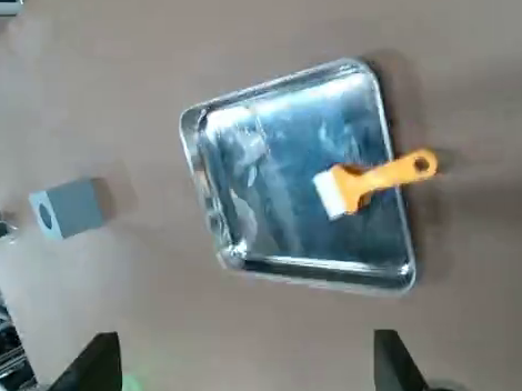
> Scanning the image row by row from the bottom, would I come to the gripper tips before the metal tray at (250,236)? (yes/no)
yes
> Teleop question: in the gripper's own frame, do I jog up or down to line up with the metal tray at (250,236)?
down
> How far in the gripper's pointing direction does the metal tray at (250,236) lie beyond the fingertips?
35.7 centimetres
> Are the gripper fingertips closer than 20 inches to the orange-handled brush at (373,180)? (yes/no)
yes
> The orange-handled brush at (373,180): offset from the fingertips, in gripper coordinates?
8.9 centimetres to the right / 3.3 centimetres up / 20.2 centimetres forward
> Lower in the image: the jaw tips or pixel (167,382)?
pixel (167,382)
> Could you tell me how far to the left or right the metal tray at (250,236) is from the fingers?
2.2 centimetres to the left
